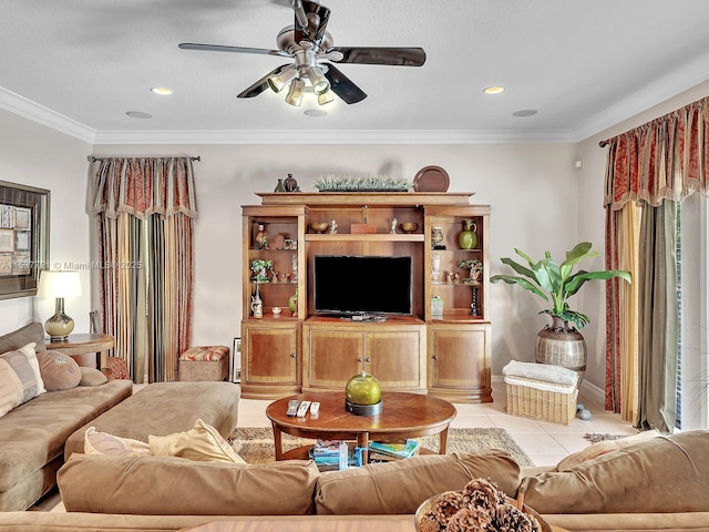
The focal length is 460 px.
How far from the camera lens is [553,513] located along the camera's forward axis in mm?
1246

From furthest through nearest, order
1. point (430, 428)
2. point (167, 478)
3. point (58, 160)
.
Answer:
point (58, 160) > point (430, 428) > point (167, 478)

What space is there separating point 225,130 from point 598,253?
158 inches

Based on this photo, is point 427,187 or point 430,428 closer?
point 430,428

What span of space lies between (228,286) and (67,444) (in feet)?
9.14

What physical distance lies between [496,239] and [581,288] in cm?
102

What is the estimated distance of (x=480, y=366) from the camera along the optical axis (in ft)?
15.1

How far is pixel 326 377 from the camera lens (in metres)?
4.64

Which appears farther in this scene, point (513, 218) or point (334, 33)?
point (513, 218)

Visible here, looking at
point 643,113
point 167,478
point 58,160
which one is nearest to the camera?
point 167,478

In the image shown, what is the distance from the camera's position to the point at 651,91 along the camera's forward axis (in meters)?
3.65

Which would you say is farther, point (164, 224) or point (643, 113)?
point (164, 224)

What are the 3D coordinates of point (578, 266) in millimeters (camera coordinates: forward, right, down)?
(4871, 2371, 6)

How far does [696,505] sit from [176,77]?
12.4 feet

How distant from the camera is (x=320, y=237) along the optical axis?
15.9ft

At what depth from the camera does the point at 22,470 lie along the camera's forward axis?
7.86ft

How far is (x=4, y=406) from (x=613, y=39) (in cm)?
445

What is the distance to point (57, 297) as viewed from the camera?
4273 millimetres

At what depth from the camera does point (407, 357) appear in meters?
4.58

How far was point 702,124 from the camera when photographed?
309 centimetres

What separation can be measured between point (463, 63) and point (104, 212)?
160 inches

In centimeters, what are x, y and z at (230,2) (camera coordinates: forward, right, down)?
(243, -65, -139)

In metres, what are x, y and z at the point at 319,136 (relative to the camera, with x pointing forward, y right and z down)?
(5.08, -0.38, -1.42)
